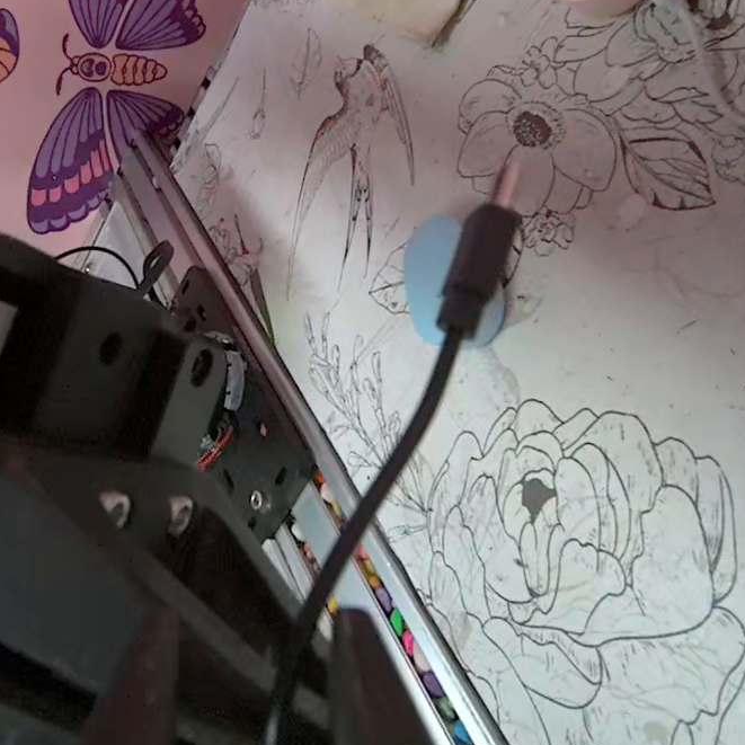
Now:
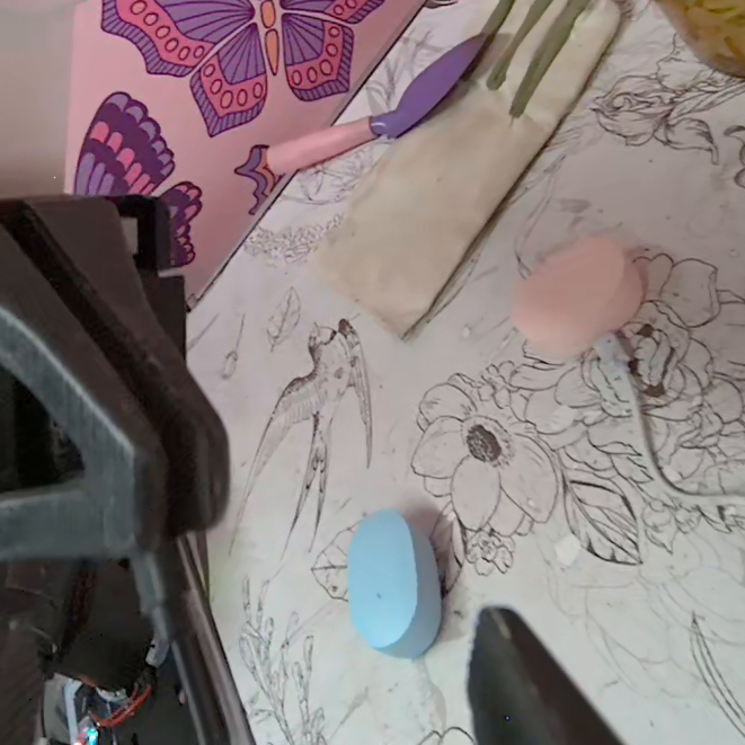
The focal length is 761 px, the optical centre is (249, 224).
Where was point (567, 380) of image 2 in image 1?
[618, 39]
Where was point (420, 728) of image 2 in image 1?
[495, 407]
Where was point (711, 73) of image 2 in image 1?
out of view
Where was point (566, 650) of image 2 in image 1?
[638, 306]
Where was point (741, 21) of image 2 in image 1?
out of view
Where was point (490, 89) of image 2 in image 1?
out of view
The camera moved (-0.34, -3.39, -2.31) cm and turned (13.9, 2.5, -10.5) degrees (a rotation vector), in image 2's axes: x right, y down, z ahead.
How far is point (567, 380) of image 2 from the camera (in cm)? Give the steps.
Same point in image 1: (618, 39)
Lens distortion: small, but non-square pixels can throw off triangulation
Estimated depth ~ 36.8 cm
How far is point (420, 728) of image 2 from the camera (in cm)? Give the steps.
Same point in image 1: (495, 407)
Lens distortion: small, but non-square pixels can throw off triangulation
Estimated depth ~ 33.1 cm
